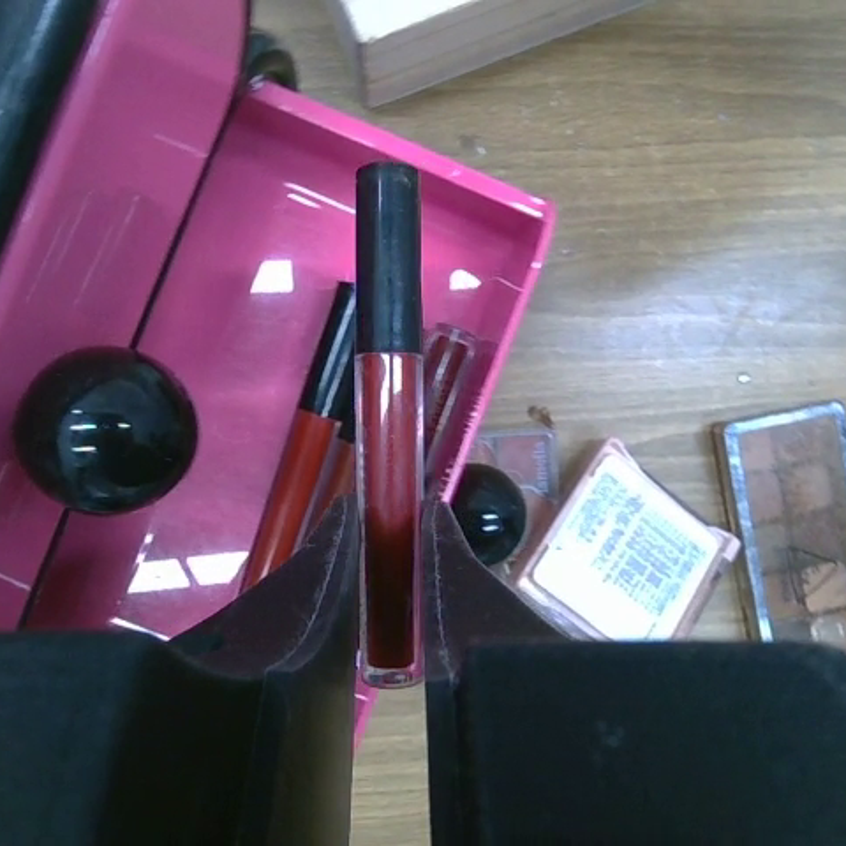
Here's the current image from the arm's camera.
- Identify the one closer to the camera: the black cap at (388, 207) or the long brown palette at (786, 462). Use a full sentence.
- Between the black cap at (388, 207) and the long brown palette at (786, 462), the lens is nearest to the black cap.
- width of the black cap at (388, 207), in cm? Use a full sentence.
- The breadth of the black cap at (388, 207) is about 1.2 cm.
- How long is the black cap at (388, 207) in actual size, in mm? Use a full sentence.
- A ruler laid along the black cap at (388, 207) would read about 35 mm.
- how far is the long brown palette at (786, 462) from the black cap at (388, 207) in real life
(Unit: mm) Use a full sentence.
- distance from the black cap at (388, 207) to the long brown palette at (786, 462) is roughly 218 mm
